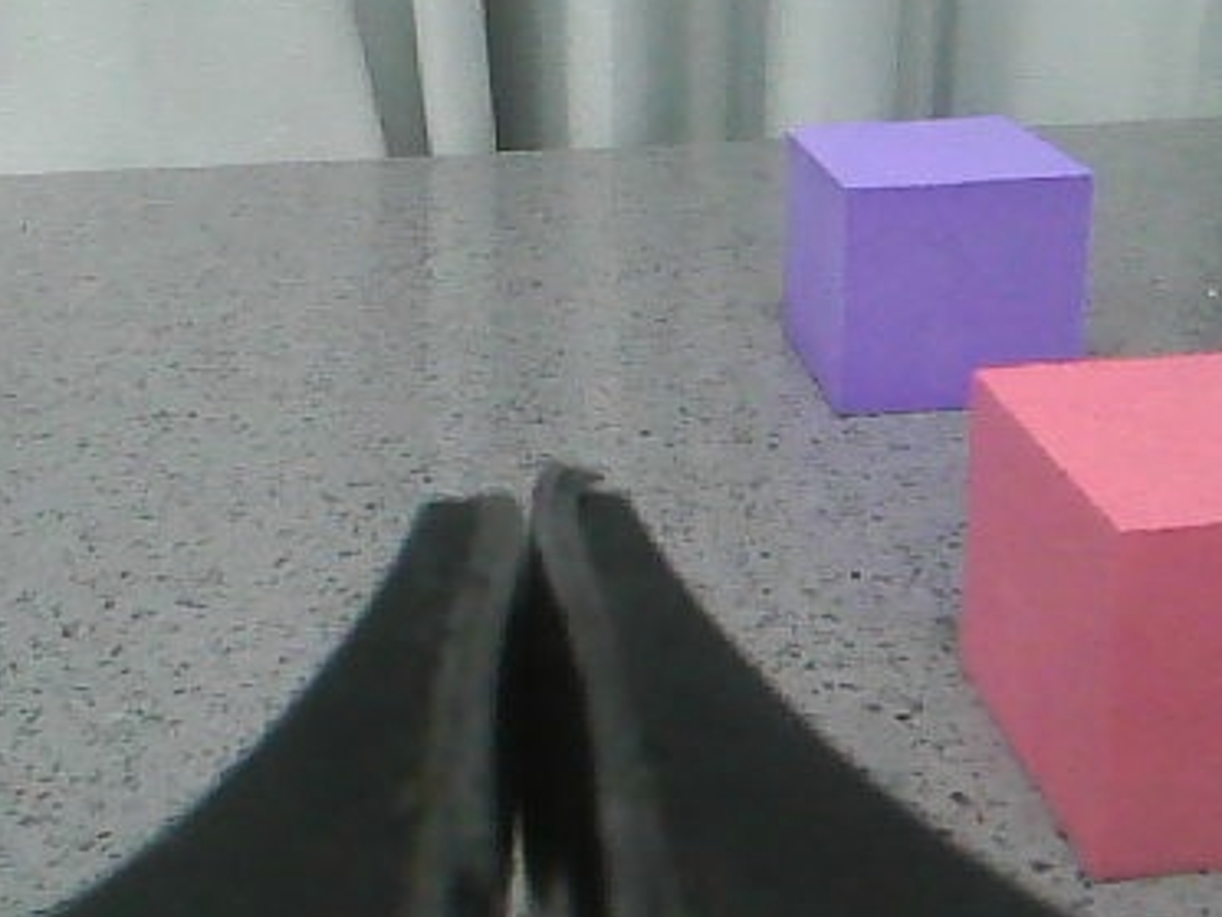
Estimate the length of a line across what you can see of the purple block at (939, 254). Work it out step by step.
Physical size ≈ 7.6 cm
Edge pixels: (939, 123), (939, 405)
Size in the image = 405 - 123 = 282 px
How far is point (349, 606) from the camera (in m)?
0.326
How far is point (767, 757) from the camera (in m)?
0.080
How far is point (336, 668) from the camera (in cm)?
9.0
